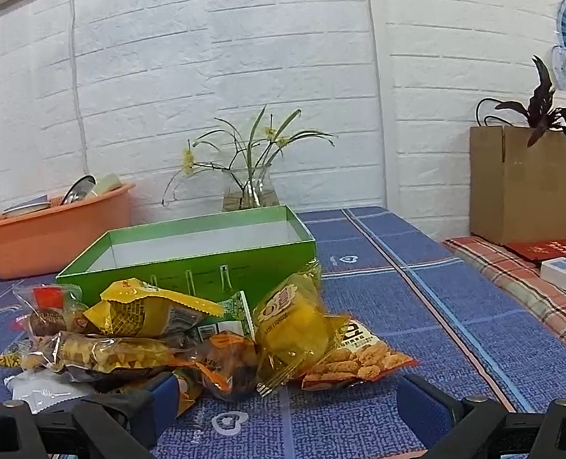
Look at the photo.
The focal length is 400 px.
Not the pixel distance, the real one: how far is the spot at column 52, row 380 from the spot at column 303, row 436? 0.193 meters
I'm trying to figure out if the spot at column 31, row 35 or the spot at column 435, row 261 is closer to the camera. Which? The spot at column 435, row 261
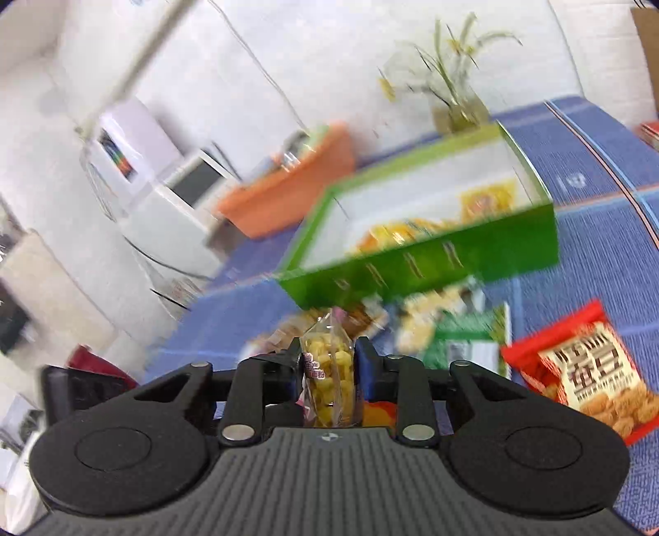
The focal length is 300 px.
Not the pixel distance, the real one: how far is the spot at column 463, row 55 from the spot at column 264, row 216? 0.502 meters
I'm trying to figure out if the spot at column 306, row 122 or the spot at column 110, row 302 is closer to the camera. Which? The spot at column 306, row 122
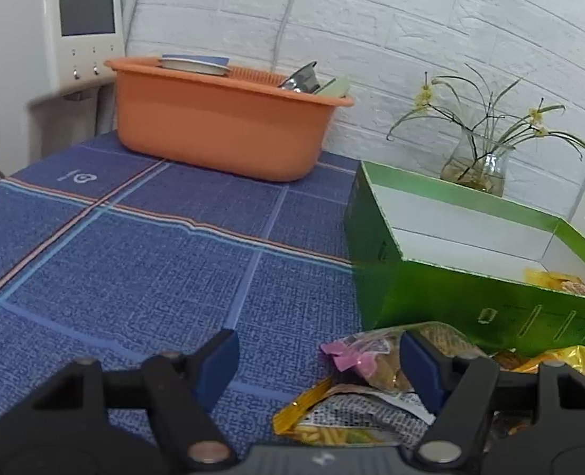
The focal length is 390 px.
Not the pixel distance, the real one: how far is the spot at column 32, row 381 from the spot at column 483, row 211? 0.446 meters
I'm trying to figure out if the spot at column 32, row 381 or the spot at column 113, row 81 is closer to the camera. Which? The spot at column 32, row 381
